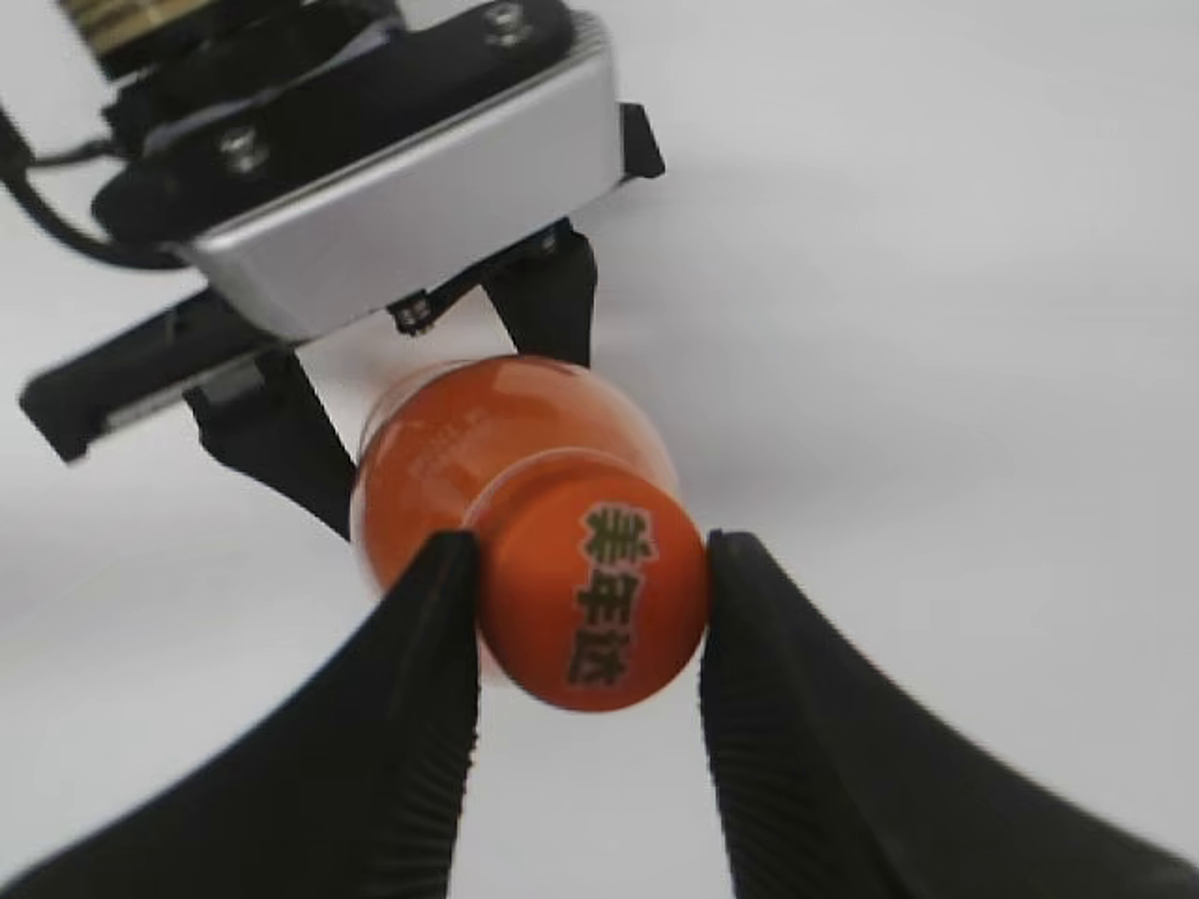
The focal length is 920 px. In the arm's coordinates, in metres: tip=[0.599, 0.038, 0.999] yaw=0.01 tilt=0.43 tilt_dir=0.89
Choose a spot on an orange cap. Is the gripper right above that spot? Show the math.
Orange cap: pixel (594, 587)
Spot straight below the gripper: (594, 607)
Gap right in the picture: about -0.004 m
Gap up in the picture: about 0.007 m
Picture right, in the arm's axes = (cos(yaw), sin(yaw)) = (cos(0.01), sin(0.01)) = (1.000, 0.010)
Picture up, in the arm's axes = (-sin(yaw), cos(yaw)) = (-0.010, 1.000)
Move = gap right * picture right + gap up * picture up = -0.004 * (1.000, 0.010) + 0.007 * (-0.010, 1.000) = (-0.004, 0.007) m
Target = tip + move = (0.599, 0.038) + (-0.004, 0.007) = (0.595, 0.045) m
Length of the move = sqrt((-0.004)^2 + 0.007^2) = 0.008 m
Lined up (within 0.02 m)? 0.008 < 0.02, so yes
